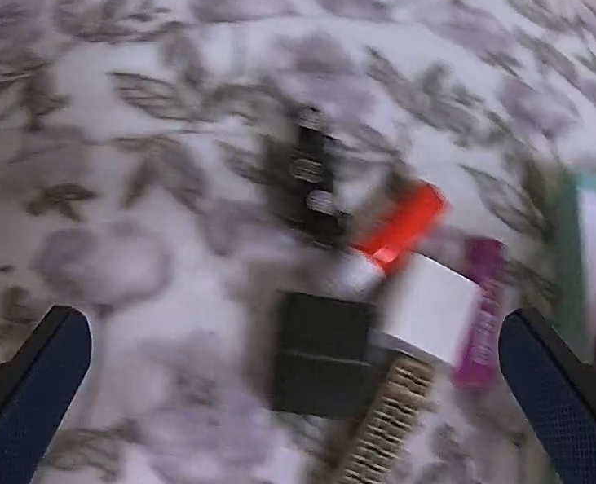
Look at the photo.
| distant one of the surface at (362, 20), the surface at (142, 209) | The surface at (362, 20). |
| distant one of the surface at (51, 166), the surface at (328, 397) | The surface at (51, 166). |
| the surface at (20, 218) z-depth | 22.1 cm. |
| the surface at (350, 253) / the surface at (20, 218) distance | 16.3 cm. |
